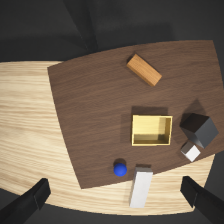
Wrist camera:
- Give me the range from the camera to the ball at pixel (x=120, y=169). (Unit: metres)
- 0.39 metres.
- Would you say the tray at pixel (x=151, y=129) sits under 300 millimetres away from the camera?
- No.
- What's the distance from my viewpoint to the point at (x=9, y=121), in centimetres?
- 41 centimetres.
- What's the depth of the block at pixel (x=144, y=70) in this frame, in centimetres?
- 37 centimetres.
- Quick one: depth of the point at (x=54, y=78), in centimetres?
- 40 centimetres.
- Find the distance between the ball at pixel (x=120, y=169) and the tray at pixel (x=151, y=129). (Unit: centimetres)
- 14 centimetres.
